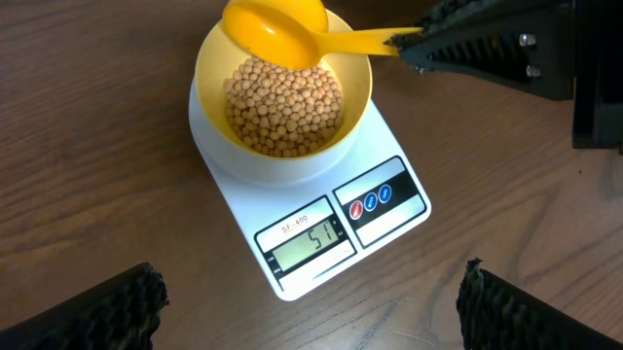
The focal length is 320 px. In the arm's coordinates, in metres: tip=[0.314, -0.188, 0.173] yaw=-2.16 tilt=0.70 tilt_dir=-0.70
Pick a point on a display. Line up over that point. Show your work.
Display: at (307, 242)
Where the gripper would land: (292, 265)
Error right in the image: about 0.012 m
Error up in the image: about 0.018 m
Image right, in the arm's axes = (cos(yaw), sin(yaw)) = (cos(-2.16), sin(-2.16)) = (-0.556, -0.831)
Image up, in the arm's axes = (-sin(yaw), cos(yaw)) = (0.831, -0.556)
Move = error right * image right + error up * image up = 0.012 * (-0.556, -0.831) + 0.018 * (0.831, -0.556) = (0.008, -0.020) m
Goal = tip + move = (0.314, -0.188) + (0.008, -0.020) = (0.322, -0.208) m
Distance to move = sqrt(0.008^2 + (-0.020)^2) = 0.022 m
Already lined up (within 0.02 m)? 0.022 >= 0.02, so no
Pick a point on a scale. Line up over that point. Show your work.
Scale: at (234, 198)
Where the gripper would land: (292, 265)
Error right in the image: about -0.047 m
Error up in the image: about 0.050 m
Image right, in the arm's axes = (cos(yaw), sin(yaw)) = (cos(-2.16), sin(-2.16)) = (-0.556, -0.831)
Image up, in the arm's axes = (-sin(yaw), cos(yaw)) = (0.831, -0.556)
Move = error right * image right + error up * image up = -0.047 * (-0.556, -0.831) + 0.050 * (0.831, -0.556) = (0.068, 0.011) m
Goal = tip + move = (0.314, -0.188) + (0.068, 0.011) = (0.382, -0.177) m
Distance to move = sqrt(0.068^2 + 0.011^2) = 0.069 m
Already lined up (within 0.02 m)? 0.069 >= 0.02, so no
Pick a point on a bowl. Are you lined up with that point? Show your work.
Bowl: at (359, 92)
Where the gripper would land: (292, 265)
Error right in the image: about 0.044 m
Error up in the image: about 0.123 m
Image right, in the arm's axes = (cos(yaw), sin(yaw)) = (cos(-2.16), sin(-2.16)) = (-0.556, -0.831)
Image up, in the arm's axes = (-sin(yaw), cos(yaw)) = (0.831, -0.556)
Move = error right * image right + error up * image up = 0.044 * (-0.556, -0.831) + 0.123 * (0.831, -0.556) = (0.078, -0.105) m
Goal = tip + move = (0.314, -0.188) + (0.078, -0.105) = (0.392, -0.293) m
Distance to move = sqrt(0.078^2 + (-0.105)^2) = 0.131 m
Lined up (within 0.02 m)? 0.131 >= 0.02, so no
